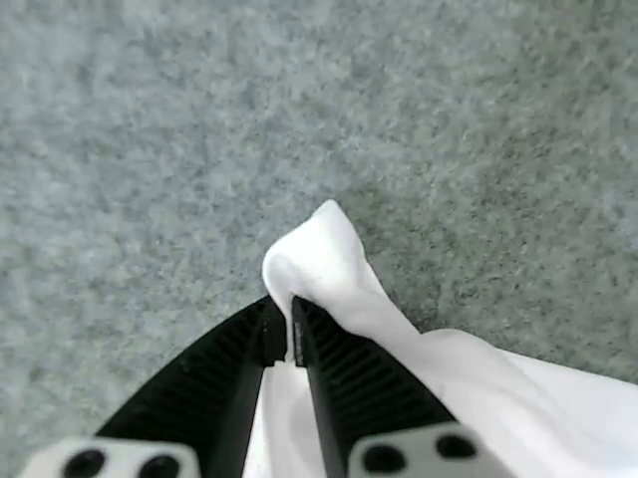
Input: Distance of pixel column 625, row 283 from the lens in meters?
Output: 0.13 m
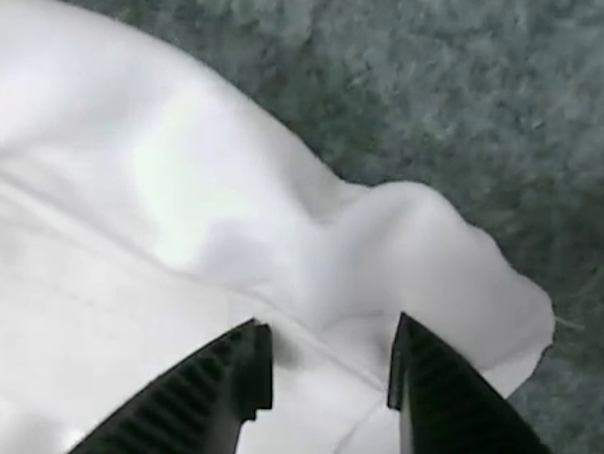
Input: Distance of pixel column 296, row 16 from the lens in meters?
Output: 0.11 m
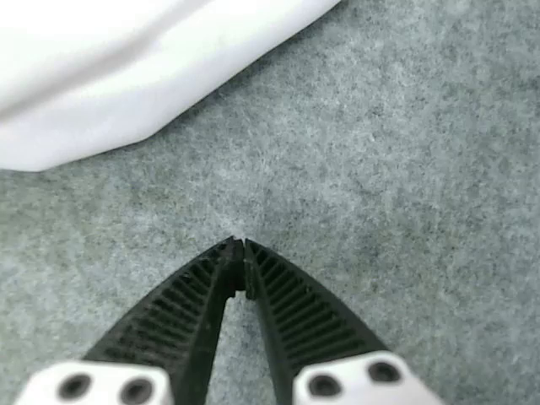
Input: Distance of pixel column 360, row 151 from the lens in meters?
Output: 0.14 m
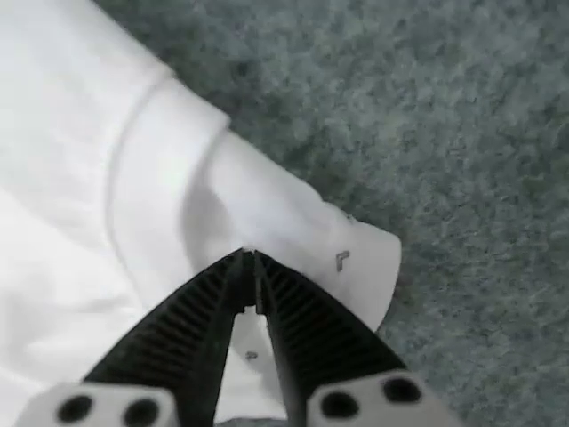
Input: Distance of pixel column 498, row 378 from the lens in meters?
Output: 0.16 m
